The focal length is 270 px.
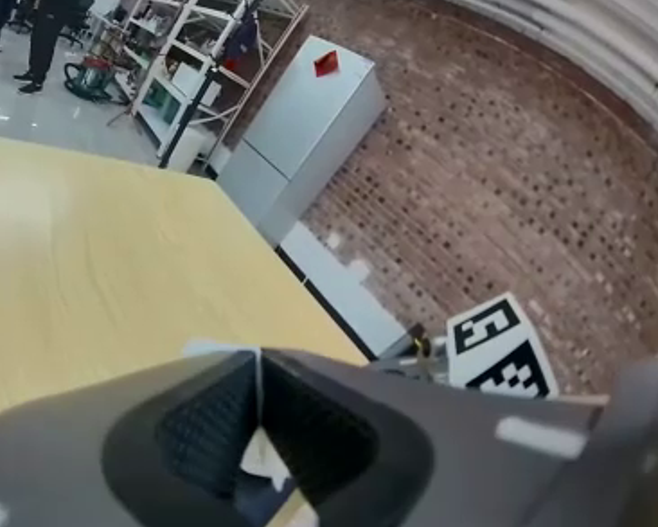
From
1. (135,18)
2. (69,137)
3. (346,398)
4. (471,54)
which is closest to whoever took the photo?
(346,398)

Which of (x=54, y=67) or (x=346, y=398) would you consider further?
(x=54, y=67)

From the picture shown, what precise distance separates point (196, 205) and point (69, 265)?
31.2cm

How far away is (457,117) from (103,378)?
7.115 feet

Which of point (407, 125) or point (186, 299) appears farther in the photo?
point (407, 125)

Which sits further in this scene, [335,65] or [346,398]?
[335,65]

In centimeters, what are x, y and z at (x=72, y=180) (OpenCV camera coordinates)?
(-37.1, -11.1, 27.0)

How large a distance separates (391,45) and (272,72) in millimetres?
1152

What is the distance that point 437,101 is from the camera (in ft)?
5.703

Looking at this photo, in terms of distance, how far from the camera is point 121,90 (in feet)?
7.763

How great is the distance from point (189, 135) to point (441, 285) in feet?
7.252

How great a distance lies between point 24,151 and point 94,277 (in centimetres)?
25.8

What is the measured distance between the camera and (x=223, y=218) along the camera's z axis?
0.540 m

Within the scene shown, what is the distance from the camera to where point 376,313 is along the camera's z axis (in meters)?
2.031

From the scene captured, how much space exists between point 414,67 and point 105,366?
7.771 feet

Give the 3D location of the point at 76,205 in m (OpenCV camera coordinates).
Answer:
(-0.334, -0.066, 0.256)

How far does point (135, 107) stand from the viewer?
207.7 centimetres

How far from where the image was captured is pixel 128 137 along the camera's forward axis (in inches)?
72.18

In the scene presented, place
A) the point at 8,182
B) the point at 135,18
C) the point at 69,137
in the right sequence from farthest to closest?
the point at 135,18 → the point at 69,137 → the point at 8,182

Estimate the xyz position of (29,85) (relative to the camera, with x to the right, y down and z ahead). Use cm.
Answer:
(-253.9, -150.2, 109.2)

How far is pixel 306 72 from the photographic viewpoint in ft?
4.665

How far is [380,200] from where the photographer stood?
1.967m

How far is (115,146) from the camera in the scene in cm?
160.4
